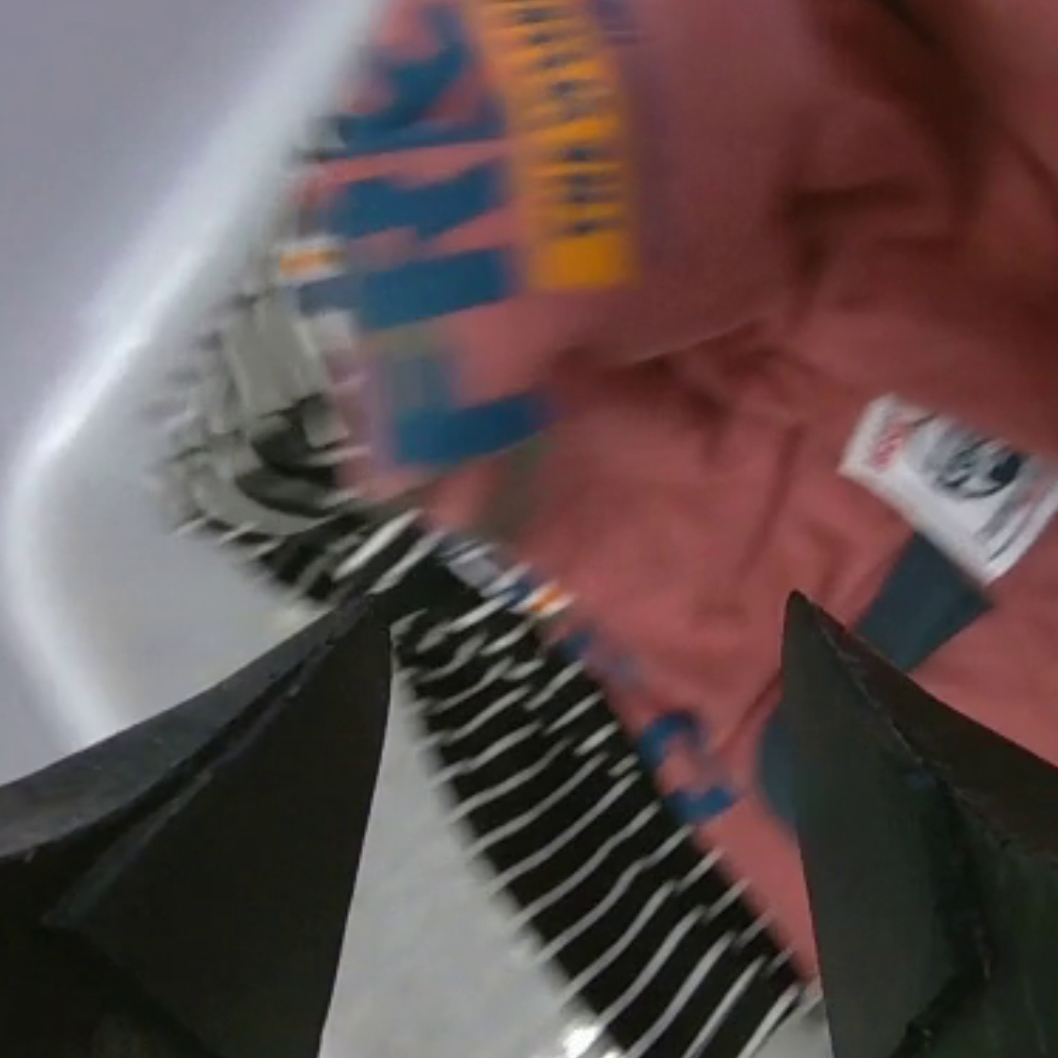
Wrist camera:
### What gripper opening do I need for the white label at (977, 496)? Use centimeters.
approximately 2.3 centimetres

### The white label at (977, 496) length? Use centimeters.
approximately 4.2 centimetres

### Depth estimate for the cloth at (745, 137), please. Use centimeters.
approximately 19.0 centimetres

